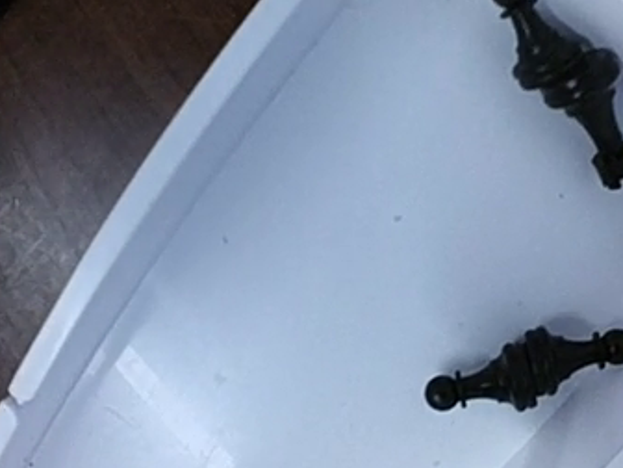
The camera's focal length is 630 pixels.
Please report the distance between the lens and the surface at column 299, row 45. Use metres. 0.123 m.
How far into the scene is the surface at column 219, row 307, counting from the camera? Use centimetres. 14.8 cm.
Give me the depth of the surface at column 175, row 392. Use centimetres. 15.3 cm.
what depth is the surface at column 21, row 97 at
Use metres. 0.149 m.
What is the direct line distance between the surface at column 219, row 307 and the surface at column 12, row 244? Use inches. 2.4 in.
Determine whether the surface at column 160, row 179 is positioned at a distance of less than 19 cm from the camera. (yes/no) Yes.
